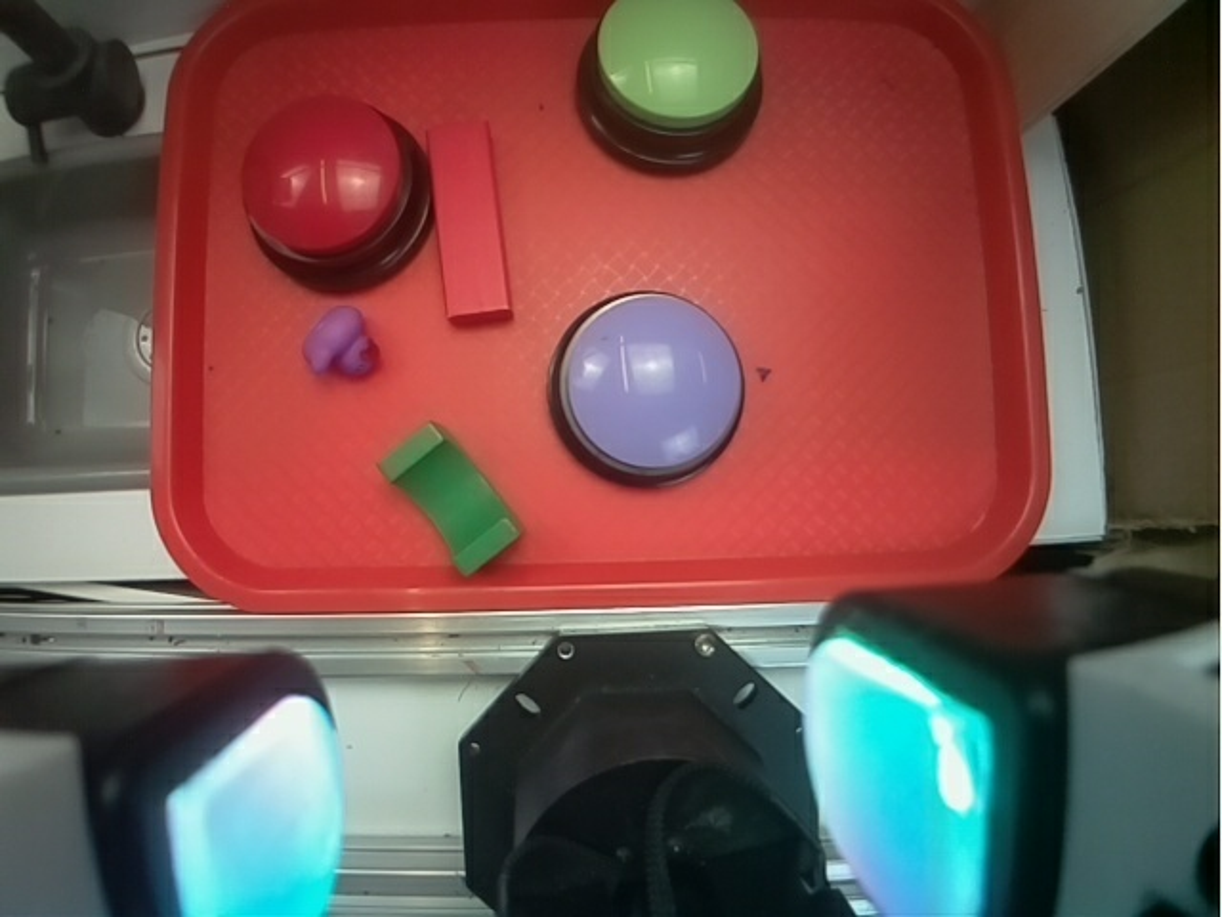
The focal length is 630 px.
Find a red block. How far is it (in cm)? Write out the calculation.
Location: (472, 224)
Edge pixels: (457, 123), (480, 322)
Size in pixels = √((480 - 457)² + (322 - 123)²) = 200 px
Physical size ≈ 9.3 cm
Depth = focal length × physical size / size in pixels = 630 × 9.3 / 200 = 29.3 cm
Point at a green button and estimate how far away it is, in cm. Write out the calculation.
Location: (669, 73)
Edge pixels: (596, 65), (758, 65)
Size in pixels = 758 - 596 = 162 px
Physical size ≈ 7.2 cm
Depth = focal length × physical size / size in pixels = 630 × 7.2 / 162 = 28.0 cm
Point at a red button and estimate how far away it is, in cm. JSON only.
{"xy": [329, 182], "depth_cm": 26.0}
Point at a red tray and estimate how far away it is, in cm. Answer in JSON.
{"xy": [898, 383], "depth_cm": 29.7}
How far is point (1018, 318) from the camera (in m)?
0.290
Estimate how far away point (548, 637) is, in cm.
28.8
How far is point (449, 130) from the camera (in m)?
0.284
